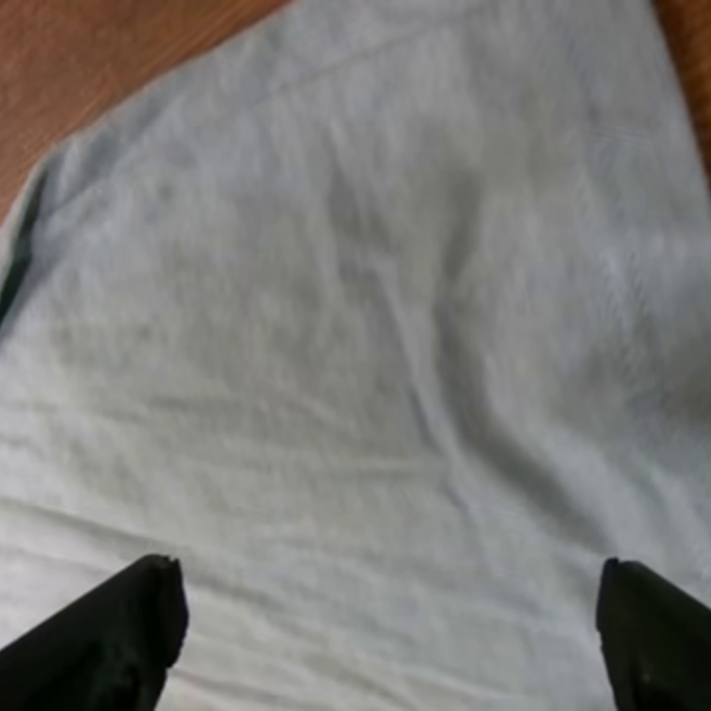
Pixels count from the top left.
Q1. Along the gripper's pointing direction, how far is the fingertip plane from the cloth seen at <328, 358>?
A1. 6.9 centimeters

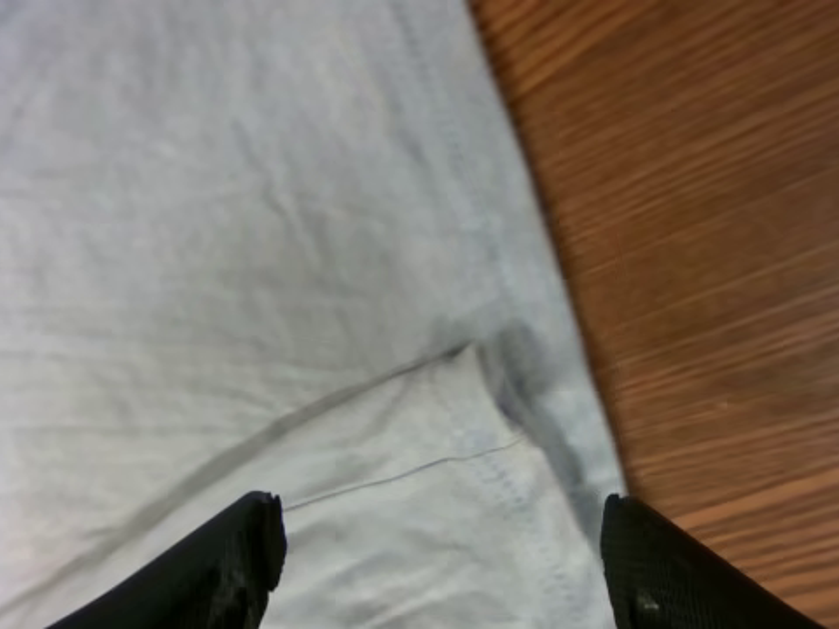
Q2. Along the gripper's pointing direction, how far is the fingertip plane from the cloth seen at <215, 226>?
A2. 9.5 centimeters

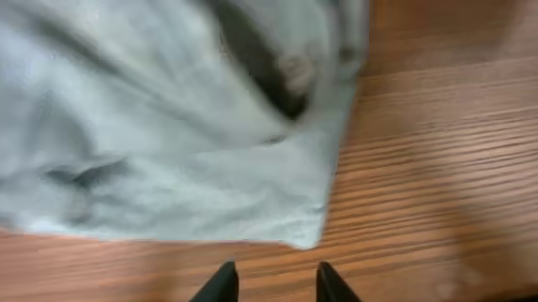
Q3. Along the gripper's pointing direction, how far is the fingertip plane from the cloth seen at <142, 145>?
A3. 11.3 centimeters

